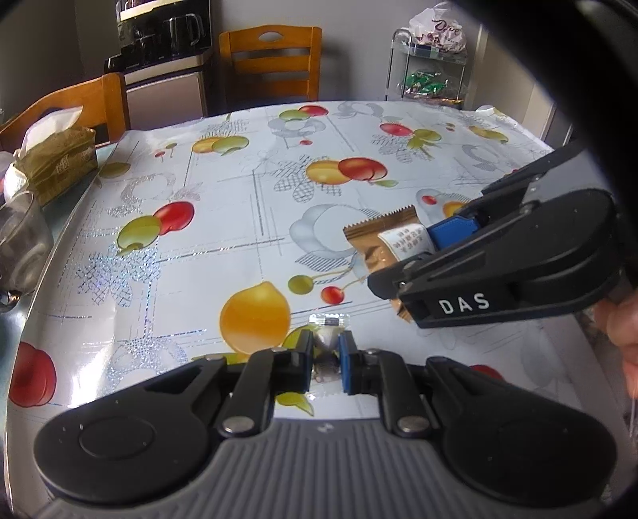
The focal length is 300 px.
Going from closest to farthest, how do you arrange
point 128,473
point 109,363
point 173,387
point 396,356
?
point 128,473 < point 173,387 < point 396,356 < point 109,363

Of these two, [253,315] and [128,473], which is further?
[253,315]

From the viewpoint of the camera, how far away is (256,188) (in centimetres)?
31.8

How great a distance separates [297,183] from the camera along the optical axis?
32.8cm

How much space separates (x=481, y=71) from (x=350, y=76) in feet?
2.72

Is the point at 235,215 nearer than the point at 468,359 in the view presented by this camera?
No

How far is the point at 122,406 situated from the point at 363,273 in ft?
0.68

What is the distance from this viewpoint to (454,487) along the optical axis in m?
0.04

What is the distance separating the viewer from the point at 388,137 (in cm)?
42.5

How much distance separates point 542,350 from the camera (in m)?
0.19

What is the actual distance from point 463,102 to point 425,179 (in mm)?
1472

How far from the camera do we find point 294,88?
43.73 inches

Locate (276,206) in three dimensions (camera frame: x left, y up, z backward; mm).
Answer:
(49, 62, -297)

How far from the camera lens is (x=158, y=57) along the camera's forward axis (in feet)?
2.58

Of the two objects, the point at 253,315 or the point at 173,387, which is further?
the point at 253,315

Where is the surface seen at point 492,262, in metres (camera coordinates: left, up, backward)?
(-0.051, 0.001, -0.080)

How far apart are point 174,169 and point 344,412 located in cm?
35.7

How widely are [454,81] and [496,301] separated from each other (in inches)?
61.27

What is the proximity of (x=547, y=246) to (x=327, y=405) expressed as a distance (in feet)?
0.50

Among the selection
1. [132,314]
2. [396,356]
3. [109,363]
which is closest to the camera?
[396,356]

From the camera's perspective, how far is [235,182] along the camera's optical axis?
32.7cm

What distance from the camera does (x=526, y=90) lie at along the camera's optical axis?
1.56 metres

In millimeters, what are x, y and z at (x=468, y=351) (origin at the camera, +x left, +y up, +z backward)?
(-107, -63, -196)
